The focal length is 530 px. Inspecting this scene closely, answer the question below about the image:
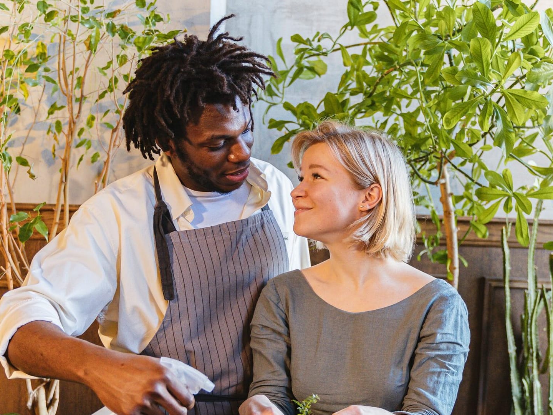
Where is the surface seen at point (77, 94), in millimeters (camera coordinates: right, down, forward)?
(-712, -404, 1891)

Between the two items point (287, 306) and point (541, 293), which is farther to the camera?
point (541, 293)

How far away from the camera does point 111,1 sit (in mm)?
1847

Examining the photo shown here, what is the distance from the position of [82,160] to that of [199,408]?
3.45 ft

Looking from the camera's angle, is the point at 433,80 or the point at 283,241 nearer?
the point at 433,80

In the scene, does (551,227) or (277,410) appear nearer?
(277,410)

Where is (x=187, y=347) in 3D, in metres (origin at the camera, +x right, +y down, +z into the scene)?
(-0.21, 0.34, 1.29)

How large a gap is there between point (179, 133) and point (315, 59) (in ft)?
3.02

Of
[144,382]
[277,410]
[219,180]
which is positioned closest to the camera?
[144,382]

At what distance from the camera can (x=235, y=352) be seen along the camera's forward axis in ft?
4.34

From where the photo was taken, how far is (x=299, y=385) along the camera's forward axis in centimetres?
122

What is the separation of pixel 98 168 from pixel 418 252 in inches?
48.4

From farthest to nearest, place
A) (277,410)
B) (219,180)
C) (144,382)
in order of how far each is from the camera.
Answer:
(219,180)
(277,410)
(144,382)

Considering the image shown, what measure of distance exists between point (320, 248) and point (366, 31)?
2.17 ft

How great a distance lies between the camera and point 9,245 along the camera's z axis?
1.87 meters

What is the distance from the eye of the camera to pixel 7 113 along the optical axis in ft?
6.12

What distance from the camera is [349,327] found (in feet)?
4.00

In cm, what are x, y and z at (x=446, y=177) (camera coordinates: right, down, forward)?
(52, -9, 163)

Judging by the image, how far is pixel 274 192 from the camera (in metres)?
1.56

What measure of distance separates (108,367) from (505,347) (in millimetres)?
1641

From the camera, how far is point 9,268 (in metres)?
1.66

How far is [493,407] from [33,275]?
1.73m

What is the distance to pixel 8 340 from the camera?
1.03m
